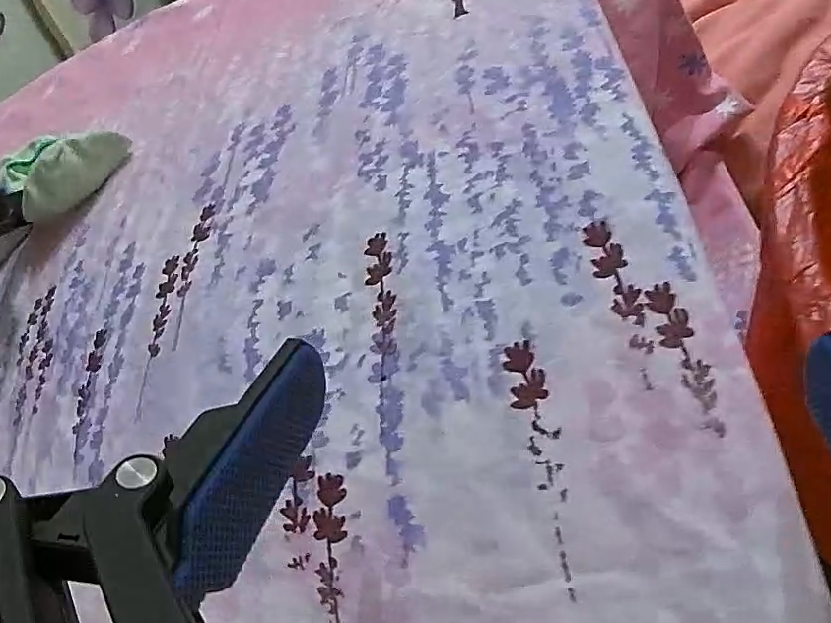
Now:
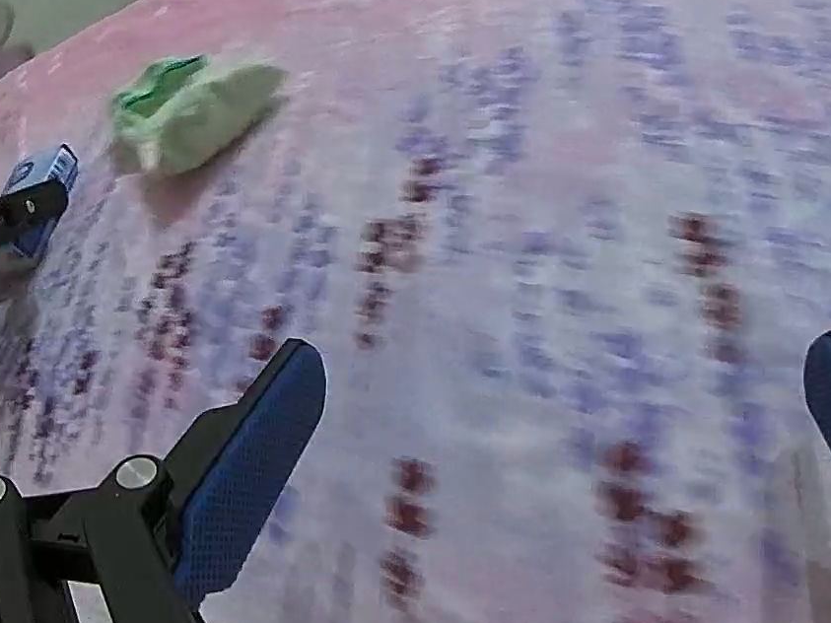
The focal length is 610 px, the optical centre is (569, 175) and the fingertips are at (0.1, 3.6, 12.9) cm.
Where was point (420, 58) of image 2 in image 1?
[220, 121]
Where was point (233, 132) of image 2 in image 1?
[86, 190]
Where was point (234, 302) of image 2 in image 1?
[76, 330]
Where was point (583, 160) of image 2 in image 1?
[311, 196]
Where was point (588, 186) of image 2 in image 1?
[310, 217]
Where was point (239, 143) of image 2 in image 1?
[90, 201]
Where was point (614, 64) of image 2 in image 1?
[354, 111]
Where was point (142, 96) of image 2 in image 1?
[24, 162]
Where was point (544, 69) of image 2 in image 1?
[303, 121]
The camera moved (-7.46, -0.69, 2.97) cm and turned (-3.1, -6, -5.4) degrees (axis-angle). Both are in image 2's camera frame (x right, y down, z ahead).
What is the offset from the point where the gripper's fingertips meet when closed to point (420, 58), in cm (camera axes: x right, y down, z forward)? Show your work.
In image 1: (220, 121)
Lens distortion: too large to triangulate
Depth by eye ≈ 23.9 cm
Right of the camera ≈ -6.1 cm
Down from the camera ≈ -4.7 cm
From the fingertips = (right, down, depth) − fingertips = (-6.1, -4.7, 23.9) − (0.1, 3.6, 12.9) = (-6.2, -8.3, 11.0) cm
Between the fingers? no
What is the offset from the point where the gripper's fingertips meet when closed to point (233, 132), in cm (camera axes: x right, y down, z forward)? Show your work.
In image 1: (86, 190)
Lens distortion: too large to triangulate
Depth by eye ≈ 22.5 cm
Right of the camera ≈ -14.0 cm
Down from the camera ≈ -1.8 cm
From the fingertips = (right, down, depth) − fingertips = (-14.0, -1.8, 22.5) − (0.1, 3.6, 12.9) = (-14.1, -5.4, 9.6) cm
Between the fingers? no
